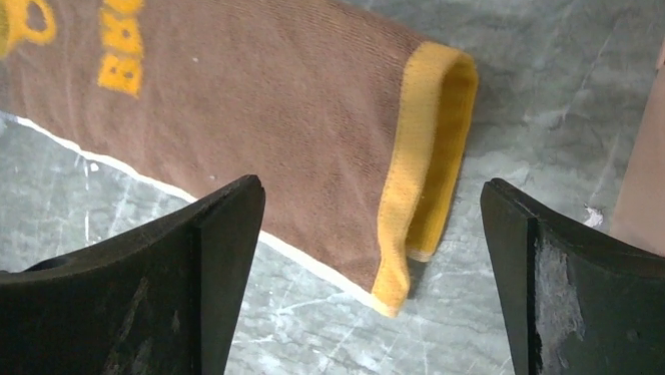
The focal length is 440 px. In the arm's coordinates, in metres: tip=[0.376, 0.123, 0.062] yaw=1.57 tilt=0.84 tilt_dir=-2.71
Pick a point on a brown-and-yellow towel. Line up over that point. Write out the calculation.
Brown-and-yellow towel: at (210, 77)
Going straight down, the gripper lands at: (401, 173)
Gap right in the image ≈ -0.125 m
Gap up in the image ≈ 0.038 m
Image right, in the arm's axes = (cos(yaw), sin(yaw)) = (cos(1.57), sin(1.57)) = (0.001, 1.000)
Image up, in the arm's axes = (-sin(yaw), cos(yaw)) = (-1.000, 0.001)
Move = gap right × image right + gap up × image up = -0.125 × (0.001, 1.000) + 0.038 × (-1.000, 0.001) = (-0.038, -0.125) m
New position = tip + move = (0.376, 0.123) + (-0.038, -0.125) = (0.338, -0.002) m
Length of the move = √((-0.038)² + (-0.125)²) = 0.131 m
Lined up to begin with (within 0.02 m)? 0.131 ≥ 0.02, so no
